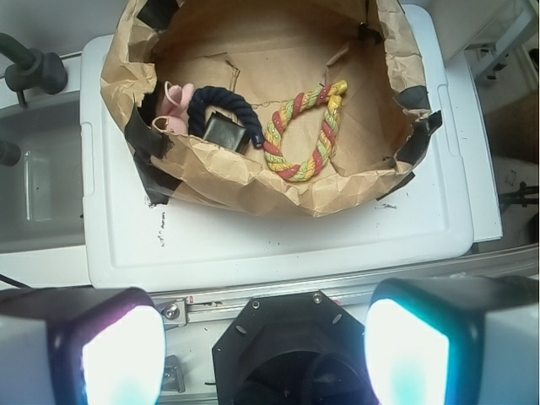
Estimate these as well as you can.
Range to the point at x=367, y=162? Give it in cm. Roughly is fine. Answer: Estimated at 29 cm.
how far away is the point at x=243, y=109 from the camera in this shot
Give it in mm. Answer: It's 291 mm away.
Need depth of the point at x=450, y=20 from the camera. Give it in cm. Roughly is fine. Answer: 27 cm.
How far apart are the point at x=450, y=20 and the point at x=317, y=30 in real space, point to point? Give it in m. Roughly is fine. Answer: Approximately 0.14 m.
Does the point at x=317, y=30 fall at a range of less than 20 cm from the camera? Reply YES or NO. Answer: NO.
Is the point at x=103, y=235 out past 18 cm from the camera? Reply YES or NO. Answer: YES.
